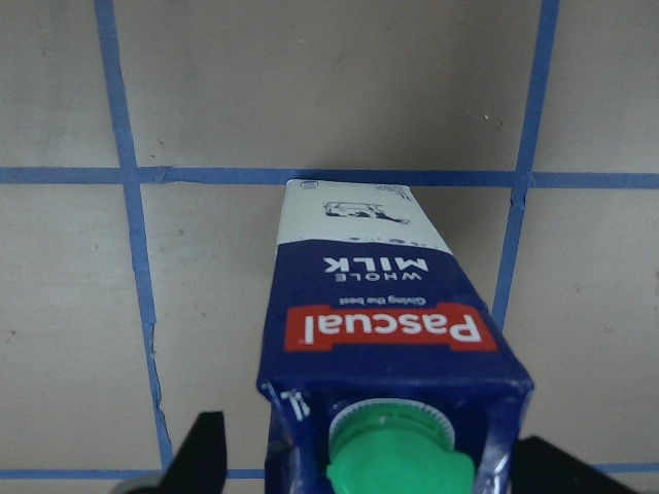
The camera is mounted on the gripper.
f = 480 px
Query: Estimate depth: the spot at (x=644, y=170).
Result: 292 mm
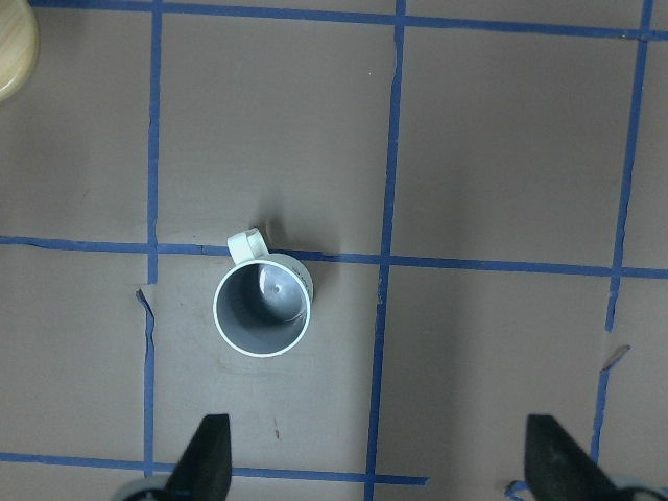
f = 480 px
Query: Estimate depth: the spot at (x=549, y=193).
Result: 496 mm
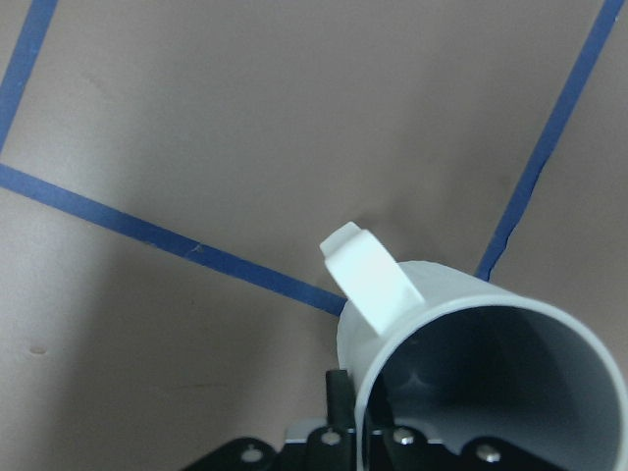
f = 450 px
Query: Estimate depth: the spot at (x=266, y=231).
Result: 222 mm
